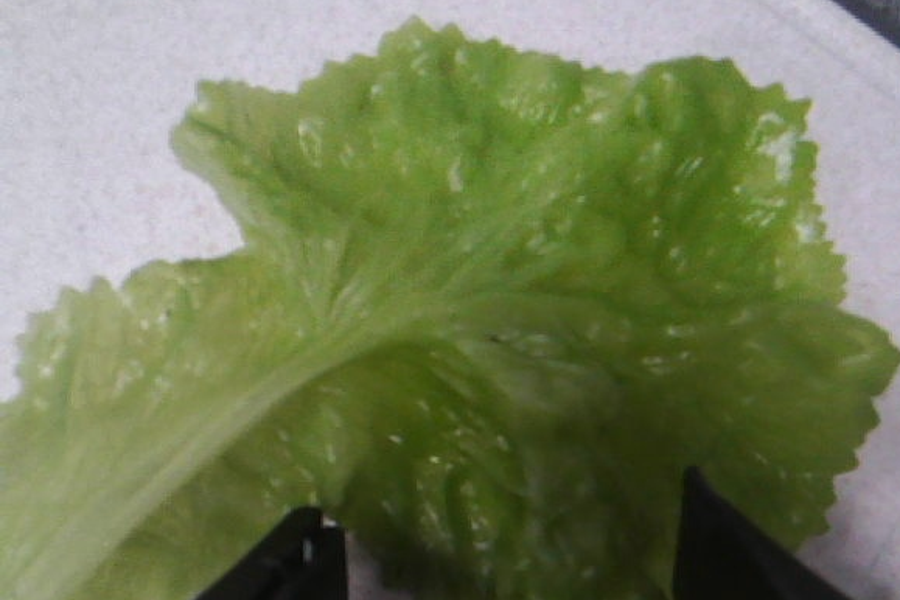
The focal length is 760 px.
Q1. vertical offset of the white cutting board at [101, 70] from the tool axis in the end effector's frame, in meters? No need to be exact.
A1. 0.07 meters up.

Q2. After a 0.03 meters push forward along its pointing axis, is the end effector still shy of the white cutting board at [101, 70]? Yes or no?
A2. Yes.

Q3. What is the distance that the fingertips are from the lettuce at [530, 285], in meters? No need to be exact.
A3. 0.04 meters.

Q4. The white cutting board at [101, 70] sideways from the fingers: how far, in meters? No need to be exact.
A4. 0.08 meters left.

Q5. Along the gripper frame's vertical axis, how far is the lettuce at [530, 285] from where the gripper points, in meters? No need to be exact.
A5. 0.04 meters up.

